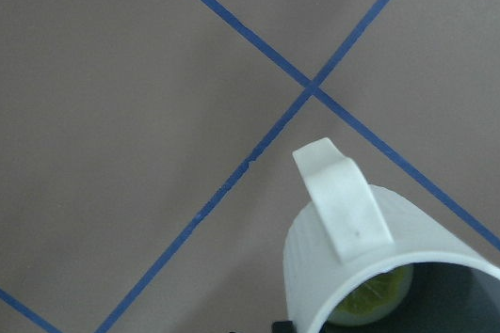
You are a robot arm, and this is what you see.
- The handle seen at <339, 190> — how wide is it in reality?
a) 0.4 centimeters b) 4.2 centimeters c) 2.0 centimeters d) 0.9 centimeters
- c)
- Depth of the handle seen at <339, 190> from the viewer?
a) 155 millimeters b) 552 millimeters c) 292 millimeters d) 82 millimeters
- a)
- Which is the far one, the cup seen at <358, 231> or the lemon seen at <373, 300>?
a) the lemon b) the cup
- a)
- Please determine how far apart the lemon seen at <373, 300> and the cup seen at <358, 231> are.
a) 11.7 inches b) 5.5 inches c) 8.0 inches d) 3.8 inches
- d)
